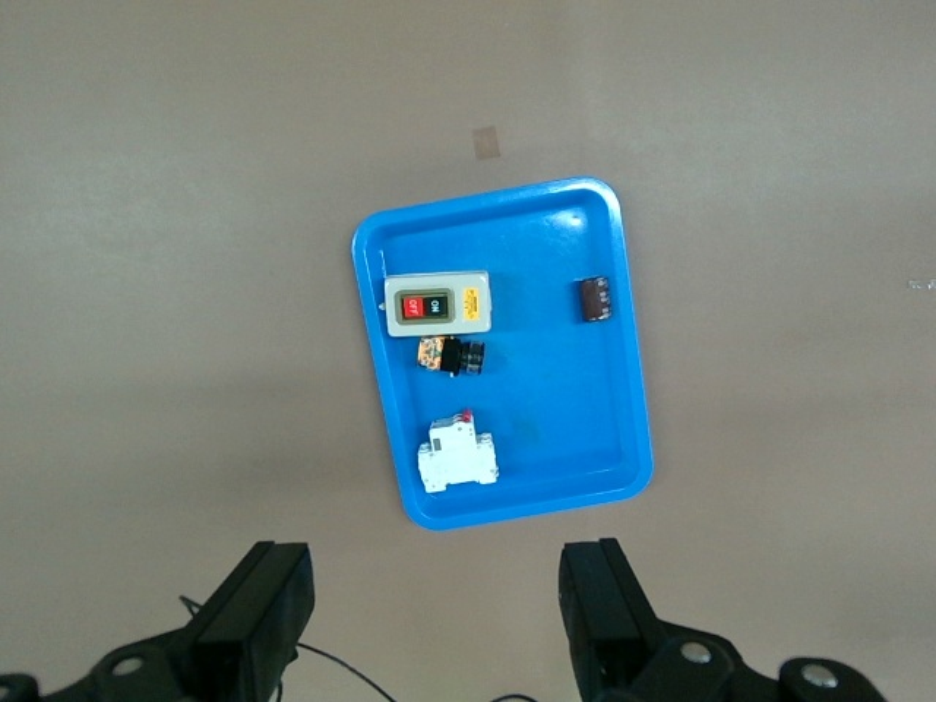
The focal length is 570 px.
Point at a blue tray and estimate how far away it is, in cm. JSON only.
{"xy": [557, 395], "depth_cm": 60.8}
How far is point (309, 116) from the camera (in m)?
0.560
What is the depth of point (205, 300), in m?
0.589
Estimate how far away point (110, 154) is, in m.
0.565
